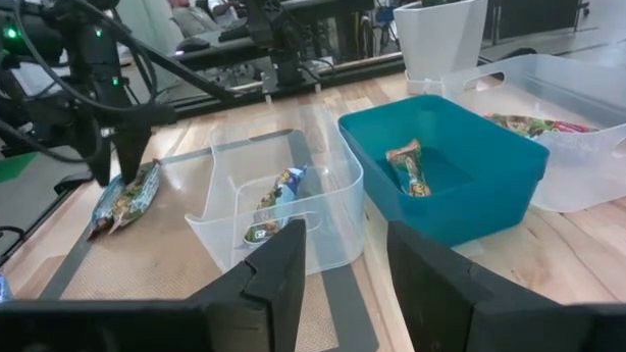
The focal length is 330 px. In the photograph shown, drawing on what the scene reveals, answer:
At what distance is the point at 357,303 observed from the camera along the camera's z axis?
9.85 inches

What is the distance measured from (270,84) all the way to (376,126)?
427 mm

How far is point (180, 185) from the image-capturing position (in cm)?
47.1

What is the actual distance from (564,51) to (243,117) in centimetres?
422.3

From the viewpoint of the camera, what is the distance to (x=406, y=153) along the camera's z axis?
37.6 cm

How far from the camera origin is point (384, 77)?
0.73m

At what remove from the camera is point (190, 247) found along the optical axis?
0.35m

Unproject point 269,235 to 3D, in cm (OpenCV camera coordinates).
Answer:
(-3.2, 4.4, 24.9)

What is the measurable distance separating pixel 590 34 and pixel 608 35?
154mm

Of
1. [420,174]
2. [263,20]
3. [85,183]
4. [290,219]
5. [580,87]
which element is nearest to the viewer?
[290,219]

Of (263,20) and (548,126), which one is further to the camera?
(263,20)

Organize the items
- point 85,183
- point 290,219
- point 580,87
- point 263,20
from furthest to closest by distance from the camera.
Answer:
point 263,20 > point 85,183 > point 580,87 > point 290,219

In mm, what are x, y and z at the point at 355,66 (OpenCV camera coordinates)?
(101, -261, 791)

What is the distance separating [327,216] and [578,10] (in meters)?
4.96

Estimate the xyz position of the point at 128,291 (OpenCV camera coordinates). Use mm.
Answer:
(-172, 108, 310)

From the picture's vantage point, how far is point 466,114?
34.9cm

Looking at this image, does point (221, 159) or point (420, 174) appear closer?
point (420, 174)

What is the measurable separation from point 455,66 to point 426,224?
1.311 ft

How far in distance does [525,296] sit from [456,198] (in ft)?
0.64

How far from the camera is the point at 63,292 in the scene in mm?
324

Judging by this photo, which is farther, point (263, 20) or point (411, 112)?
point (263, 20)

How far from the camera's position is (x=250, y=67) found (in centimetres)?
120.1

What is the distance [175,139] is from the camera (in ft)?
2.12
